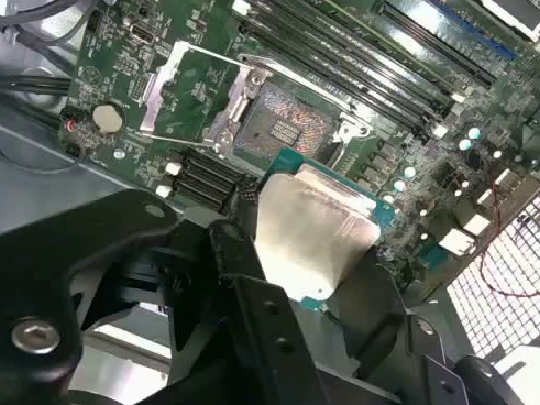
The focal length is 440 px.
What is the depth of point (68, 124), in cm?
29.5
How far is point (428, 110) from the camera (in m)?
0.293
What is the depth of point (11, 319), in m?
0.062
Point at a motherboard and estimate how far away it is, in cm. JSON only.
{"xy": [412, 96], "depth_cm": 29.0}
